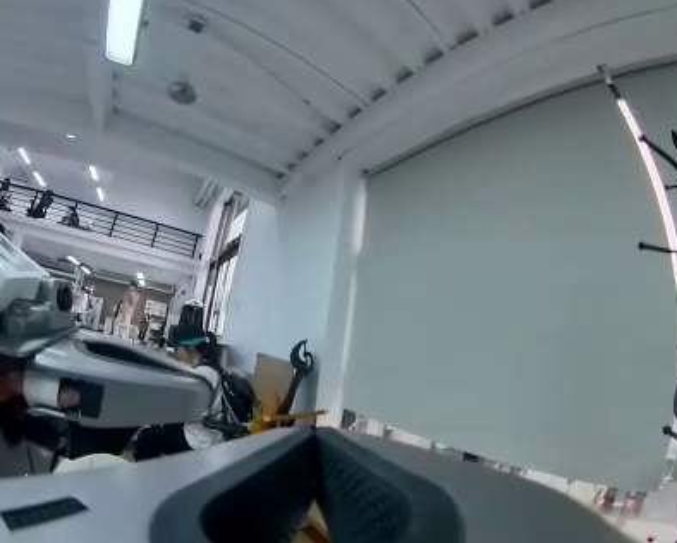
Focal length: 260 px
### Compute the depth of pixel (318, 416) in camera coordinates. Tell me briefly.
Roughly 5.2 feet.

### Pixel (155, 215) — depth? Tell me briefly.
Depth: 14.7 feet.

### Do you think pixel (530, 152) or pixel (263, 248) is closer to the camera? Tell me briefly.
Pixel (530, 152) sits closer.

### What's the camera's distance to pixel (353, 337)? Tell me briefly.
Depth: 6.0 feet.

### Depth of pixel (519, 128) from the viewer? Tell me briefly.
Somewhere near 4.1 feet.

### If you stretched a string from pixel (246, 262) straight to pixel (530, 152), how long would it be? Tell me briefly.
About 10.6 feet.

### Give me the range from the camera to pixel (246, 262). Tell me briefly.
11.2 feet from the camera.

